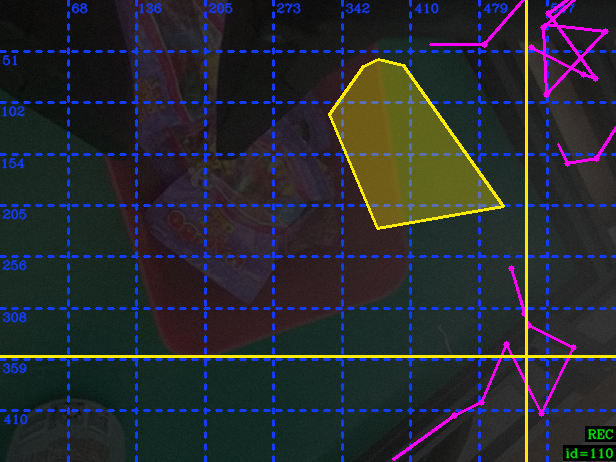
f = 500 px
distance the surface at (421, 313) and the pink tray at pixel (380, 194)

about 13 centimeters

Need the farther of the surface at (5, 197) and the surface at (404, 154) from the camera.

the surface at (404, 154)

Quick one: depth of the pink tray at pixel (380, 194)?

about 26 centimeters

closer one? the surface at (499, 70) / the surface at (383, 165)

the surface at (383, 165)

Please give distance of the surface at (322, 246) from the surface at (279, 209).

about 6 centimeters

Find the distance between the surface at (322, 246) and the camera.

about 28 centimeters

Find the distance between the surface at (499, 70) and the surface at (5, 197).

about 29 centimeters

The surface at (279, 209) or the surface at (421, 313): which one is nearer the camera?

the surface at (279, 209)

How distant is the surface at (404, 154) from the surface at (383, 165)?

about 7 centimeters

